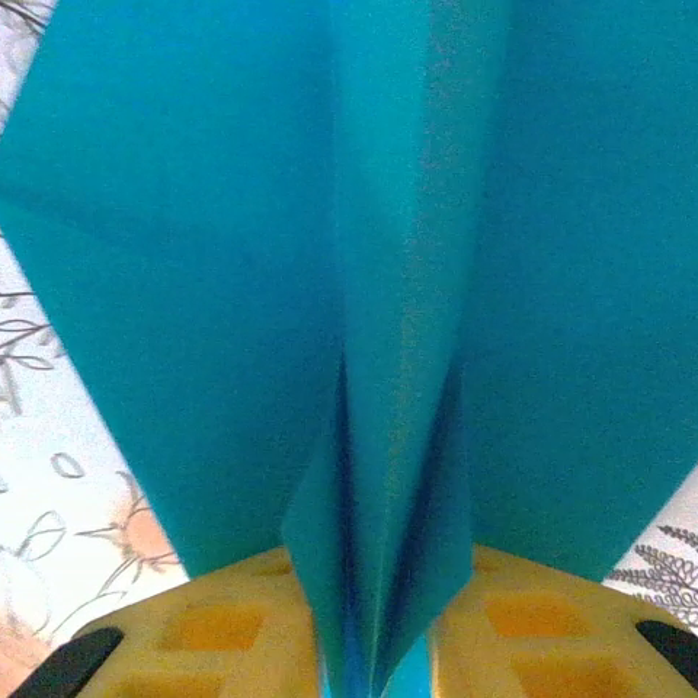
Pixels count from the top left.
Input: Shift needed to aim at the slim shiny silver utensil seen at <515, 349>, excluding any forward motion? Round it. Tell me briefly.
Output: No slim shiny silver utensil in view, so I can't say.
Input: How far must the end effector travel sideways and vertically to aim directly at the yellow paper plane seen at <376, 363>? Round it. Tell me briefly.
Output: I can't see the yellow paper plane here.
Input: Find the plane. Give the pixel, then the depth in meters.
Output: <394, 291>, 0.09 m
